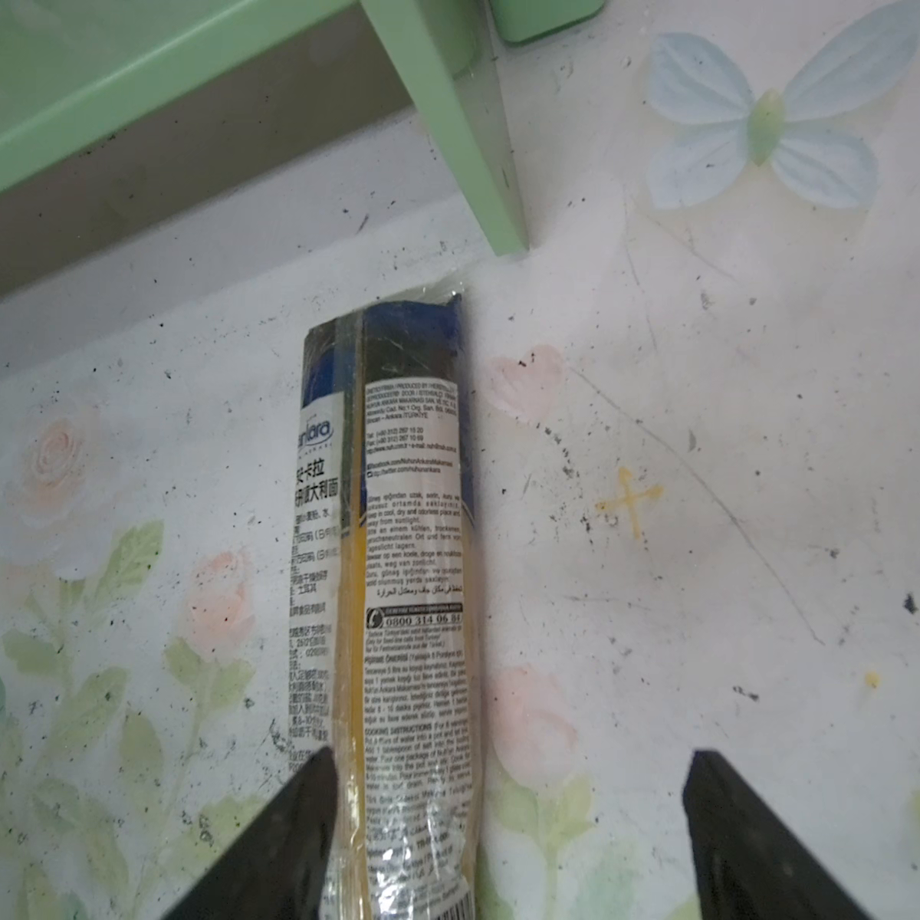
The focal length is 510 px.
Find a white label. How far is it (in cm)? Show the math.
Location: (417, 714)
Endpoints: (364, 649), (465, 648)
Size in the image = sqrt((465 - 364)**2 + (649 - 648)**2) = 101 px
Physical size ~ 3.5 cm
Distance = focal length * physical size / size in the image = 510 * 3.5 / 101 = 17.7 cm
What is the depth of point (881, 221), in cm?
18.9
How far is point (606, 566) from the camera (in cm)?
19.7
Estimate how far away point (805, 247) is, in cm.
19.6
